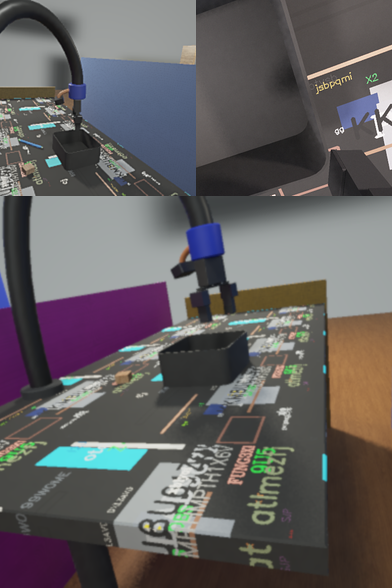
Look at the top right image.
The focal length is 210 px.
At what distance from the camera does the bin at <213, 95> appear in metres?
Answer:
roughly 0.199 meters
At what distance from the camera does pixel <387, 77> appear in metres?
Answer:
roughly 0.223 meters
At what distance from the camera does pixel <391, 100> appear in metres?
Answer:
roughly 0.233 meters
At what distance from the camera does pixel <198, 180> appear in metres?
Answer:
roughly 0.199 meters
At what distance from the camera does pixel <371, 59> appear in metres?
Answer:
roughly 0.214 meters
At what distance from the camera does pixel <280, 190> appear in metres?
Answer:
roughly 0.251 meters
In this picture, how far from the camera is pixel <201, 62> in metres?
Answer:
roughly 0.187 meters
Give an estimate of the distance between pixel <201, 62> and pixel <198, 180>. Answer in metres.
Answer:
roughly 0.114 meters
